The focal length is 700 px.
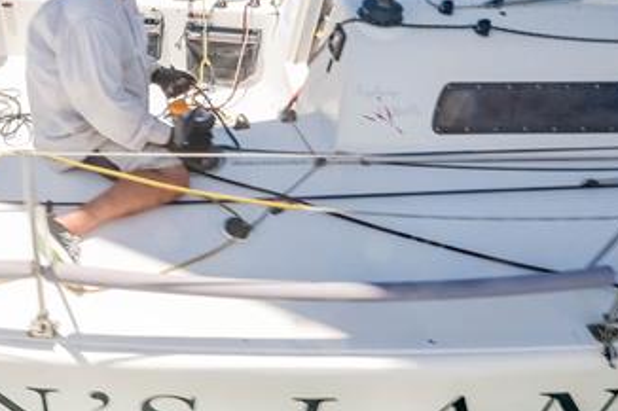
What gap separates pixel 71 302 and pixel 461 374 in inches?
47.3

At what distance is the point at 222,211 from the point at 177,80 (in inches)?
27.2

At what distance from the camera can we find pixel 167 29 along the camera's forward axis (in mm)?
4891

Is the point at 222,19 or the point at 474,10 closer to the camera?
the point at 474,10

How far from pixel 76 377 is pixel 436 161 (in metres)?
1.57

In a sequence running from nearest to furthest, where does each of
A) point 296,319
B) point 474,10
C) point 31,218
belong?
point 31,218
point 296,319
point 474,10

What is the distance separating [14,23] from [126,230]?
10.6 ft

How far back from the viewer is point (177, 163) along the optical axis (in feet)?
8.62

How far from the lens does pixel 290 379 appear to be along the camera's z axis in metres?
2.18

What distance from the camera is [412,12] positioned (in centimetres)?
297

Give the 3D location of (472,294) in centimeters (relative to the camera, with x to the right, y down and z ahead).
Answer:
(45, 25, 231)

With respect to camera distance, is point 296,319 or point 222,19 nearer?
point 296,319

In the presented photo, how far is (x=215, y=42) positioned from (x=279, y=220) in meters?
2.53

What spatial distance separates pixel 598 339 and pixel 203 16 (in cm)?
329

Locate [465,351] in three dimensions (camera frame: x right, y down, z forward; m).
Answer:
(0.43, 0.42, 2.32)

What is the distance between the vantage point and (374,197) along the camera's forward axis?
2.77m

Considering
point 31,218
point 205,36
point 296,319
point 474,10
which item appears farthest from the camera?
point 205,36

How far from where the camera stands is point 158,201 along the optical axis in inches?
101

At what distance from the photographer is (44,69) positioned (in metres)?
2.37

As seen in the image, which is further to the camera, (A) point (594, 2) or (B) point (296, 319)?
(A) point (594, 2)

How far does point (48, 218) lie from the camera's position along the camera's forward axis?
2363 mm

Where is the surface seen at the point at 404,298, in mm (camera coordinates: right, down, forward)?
(253, 265, 2232)

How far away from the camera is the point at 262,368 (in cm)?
213
